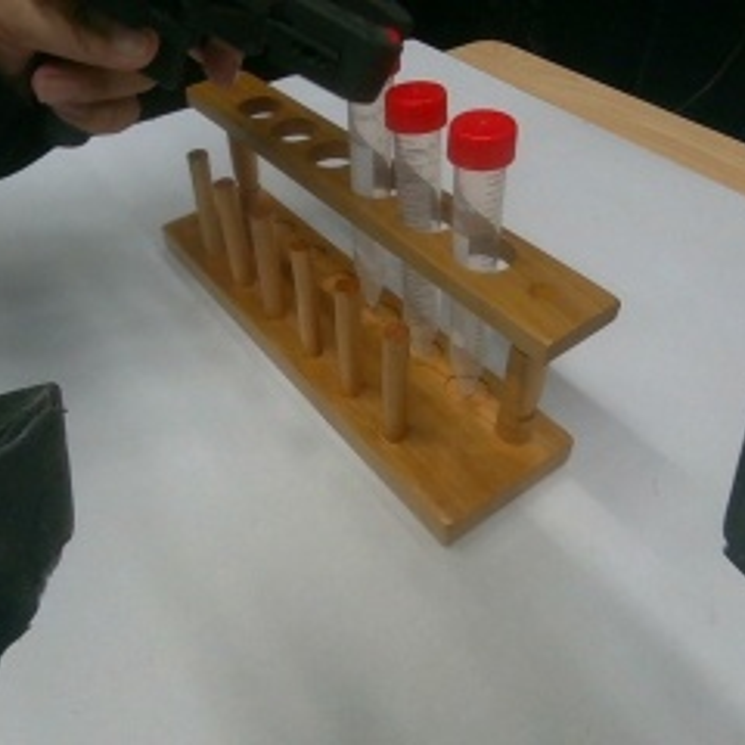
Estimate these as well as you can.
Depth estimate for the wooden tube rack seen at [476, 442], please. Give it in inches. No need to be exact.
11 inches
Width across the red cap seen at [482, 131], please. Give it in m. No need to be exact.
0.02 meters
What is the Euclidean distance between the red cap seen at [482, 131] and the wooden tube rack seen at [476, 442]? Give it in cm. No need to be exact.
12 centimeters
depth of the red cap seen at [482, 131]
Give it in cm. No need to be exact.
20 centimeters
